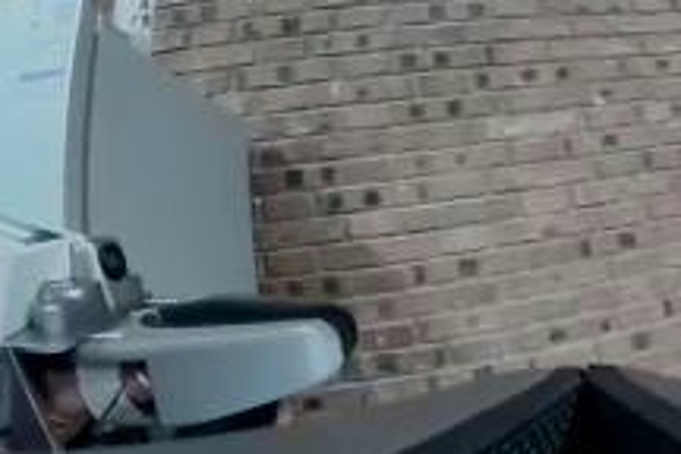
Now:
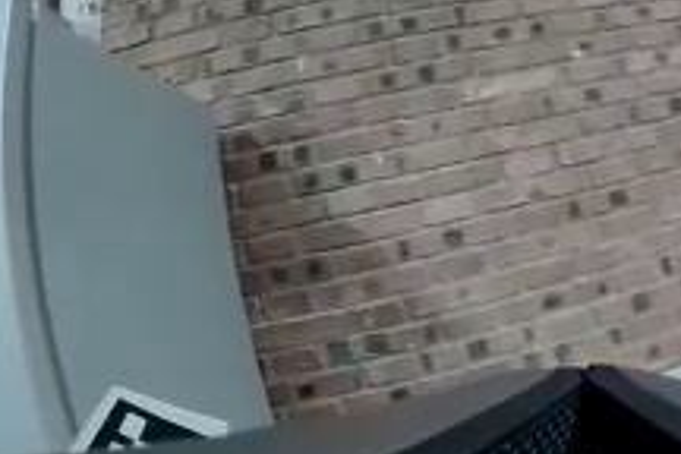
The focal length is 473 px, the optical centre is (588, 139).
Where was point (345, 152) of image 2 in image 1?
[370, 177]
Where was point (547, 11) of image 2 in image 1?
[572, 56]
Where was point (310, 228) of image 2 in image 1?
[330, 247]
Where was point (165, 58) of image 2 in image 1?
[199, 67]
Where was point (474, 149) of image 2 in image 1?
[494, 184]
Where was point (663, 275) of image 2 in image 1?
[664, 316]
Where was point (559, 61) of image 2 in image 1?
[580, 105]
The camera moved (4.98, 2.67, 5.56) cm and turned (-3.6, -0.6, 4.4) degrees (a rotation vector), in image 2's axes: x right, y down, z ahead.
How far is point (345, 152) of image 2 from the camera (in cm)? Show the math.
Match in image 1: (370, 177)
Lens distortion: too large to triangulate
Depth by eye: about 90.7 cm
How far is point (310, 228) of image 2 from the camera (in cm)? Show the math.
Match in image 1: (330, 247)
Lens distortion: too large to triangulate
Depth by eye: about 86.6 cm
